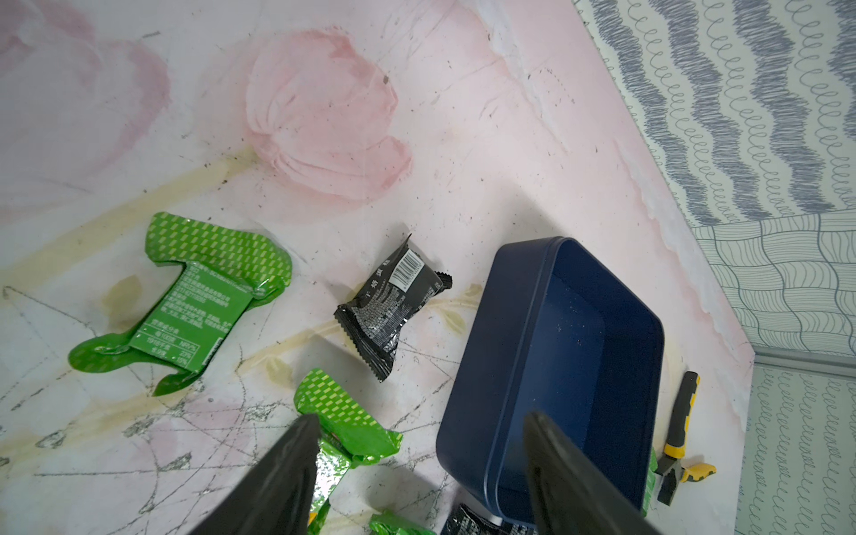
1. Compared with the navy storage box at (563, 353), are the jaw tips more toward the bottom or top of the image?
Bottom
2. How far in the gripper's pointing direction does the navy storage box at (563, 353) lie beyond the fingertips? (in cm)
Approx. 17.0 centimetres
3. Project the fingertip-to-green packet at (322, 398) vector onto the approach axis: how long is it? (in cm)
Approx. 5.3 centimetres
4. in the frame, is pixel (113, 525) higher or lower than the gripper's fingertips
Lower
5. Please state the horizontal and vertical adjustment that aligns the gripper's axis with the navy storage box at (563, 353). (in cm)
Right by 14.3 centimetres and down by 12.8 centimetres
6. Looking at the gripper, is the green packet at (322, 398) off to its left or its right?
Left
